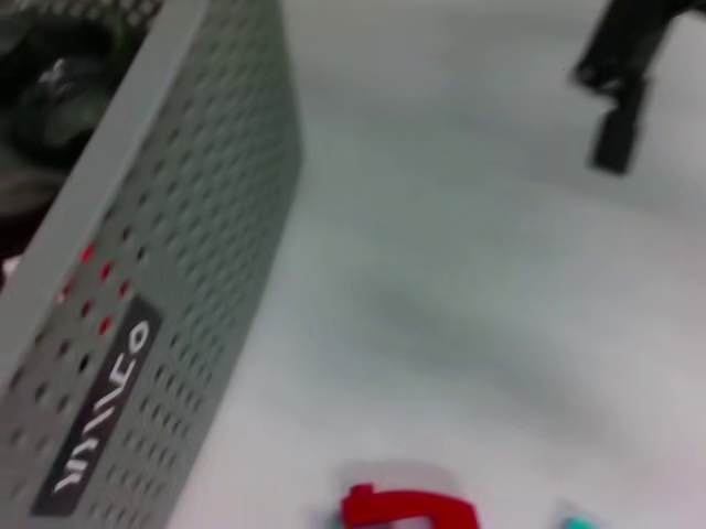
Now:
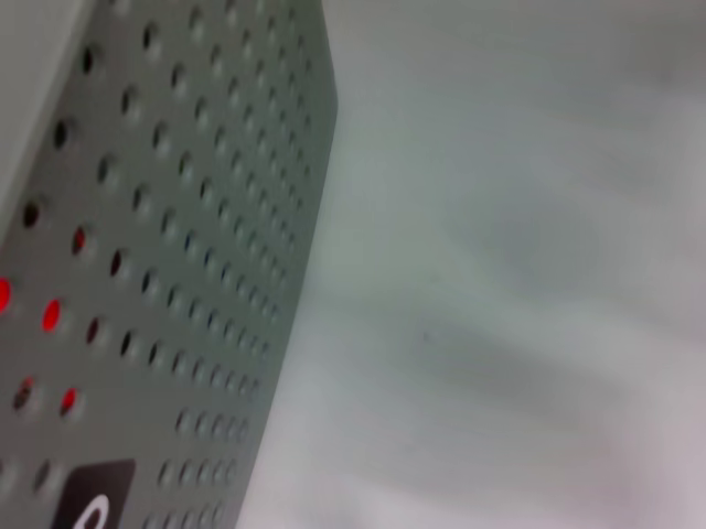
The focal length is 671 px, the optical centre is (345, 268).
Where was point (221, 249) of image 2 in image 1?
[223, 208]
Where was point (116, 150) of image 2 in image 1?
[187, 120]
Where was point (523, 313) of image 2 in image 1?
[422, 304]
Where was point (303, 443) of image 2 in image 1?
[258, 385]
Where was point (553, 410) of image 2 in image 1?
[437, 369]
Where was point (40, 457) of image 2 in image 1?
[130, 268]
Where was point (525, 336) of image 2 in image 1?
[422, 319]
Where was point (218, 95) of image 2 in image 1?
[235, 113]
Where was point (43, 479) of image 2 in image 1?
[128, 282]
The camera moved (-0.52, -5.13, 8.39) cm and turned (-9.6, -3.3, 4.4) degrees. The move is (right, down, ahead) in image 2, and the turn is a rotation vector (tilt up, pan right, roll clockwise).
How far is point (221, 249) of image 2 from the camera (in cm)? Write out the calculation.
In image 1: (223, 208)
Lens distortion: small
Corrected for the turn = (223, 208) rotated by (9.6, 3.3, -4.4) degrees = (251, 101)
Shift in y = 101 − 249 = -148 px
Pixels from centre = 101 − 268 = -167 px
Depth = (focal length × move down − pixels from centre × move ahead) ÷ shift = (671 × (-5.13) − (-167) × 8.39) ÷ (-148) = (-3442.23 − (-1401.13)) ÷ (-148) = -2041.1 ÷ (-148) = 13.8 cm
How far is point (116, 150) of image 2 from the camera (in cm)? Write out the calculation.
In image 1: (187, 120)
Lens distortion: small
Corrected for the turn = (187, 120) rotated by (9.6, 3.3, -4.4) degrees = (205, 11)
Shift in y = 11 − 150 = -139 px
Pixels from centre = 11 − 268 = -257 px
Depth = (focal length × move down − pixels from centre × move ahead) ÷ shift = (671 × (-5.13) − (-257) × 8.39) ÷ (-139) = (-3442.23 − (-2156.23)) ÷ (-139) = -1286 ÷ (-139) = 9.3 cm
